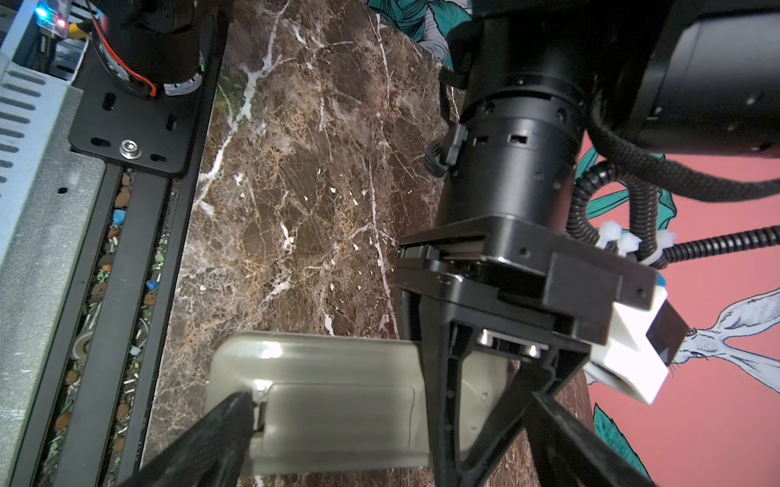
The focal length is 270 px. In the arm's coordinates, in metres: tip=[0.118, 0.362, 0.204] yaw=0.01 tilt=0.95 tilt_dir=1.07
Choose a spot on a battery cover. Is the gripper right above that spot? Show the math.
Battery cover: at (338, 418)
Where the gripper would land: (364, 403)
Offset right in the picture ≈ -0.008 m
Offset up in the picture ≈ -0.005 m
Picture right, in the arm's axes = (cos(yaw), sin(yaw)) = (cos(0.01), sin(0.01)) = (1.000, 0.010)
Picture up, in the arm's axes = (-sin(yaw), cos(yaw)) = (-0.010, 1.000)
Move = offset right * picture right + offset up * picture up = -0.008 * (1.000, 0.010) + (-0.005) * (-0.010, 1.000) = (-0.008, -0.005) m
New position = tip + move = (0.118, 0.362) + (-0.008, -0.005) = (0.110, 0.357) m
Length of the move = sqrt((-0.008)^2 + (-0.005)^2) = 0.009 m
Lined up (within 0.02 m)? 0.009 < 0.02, so yes
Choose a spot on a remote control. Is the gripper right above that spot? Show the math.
Remote control: at (338, 366)
Where the gripper would land: (364, 403)
Offset right in the picture ≈ -0.011 m
Offset up in the picture ≈ 0.012 m
Picture right, in the arm's axes = (cos(yaw), sin(yaw)) = (cos(0.01), sin(0.01)) = (1.000, 0.010)
Picture up, in the arm's axes = (-sin(yaw), cos(yaw)) = (-0.010, 1.000)
Move = offset right * picture right + offset up * picture up = -0.011 * (1.000, 0.010) + 0.012 * (-0.010, 1.000) = (-0.011, 0.012) m
New position = tip + move = (0.118, 0.362) + (-0.011, 0.012) = (0.107, 0.374) m
Length of the move = sqrt((-0.011)^2 + 0.012^2) = 0.016 m
Lined up (within 0.02 m)? 0.016 < 0.02, so yes
